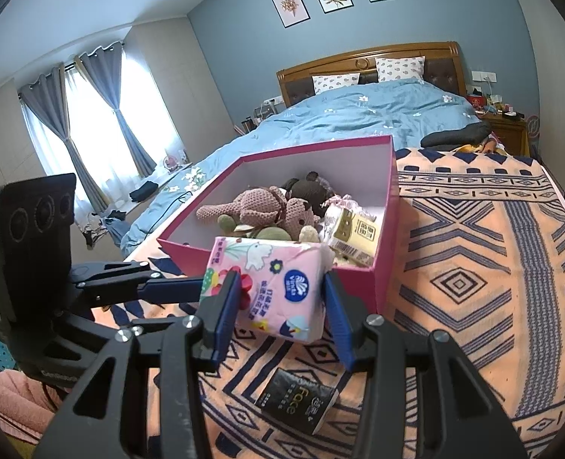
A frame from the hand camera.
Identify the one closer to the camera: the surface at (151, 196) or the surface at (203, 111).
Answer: The surface at (151, 196)
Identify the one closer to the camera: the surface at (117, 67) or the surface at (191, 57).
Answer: The surface at (117, 67)
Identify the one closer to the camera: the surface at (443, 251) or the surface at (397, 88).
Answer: The surface at (443, 251)
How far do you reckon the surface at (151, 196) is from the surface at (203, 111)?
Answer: 119 centimeters
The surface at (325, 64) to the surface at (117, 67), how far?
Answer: 224 centimeters
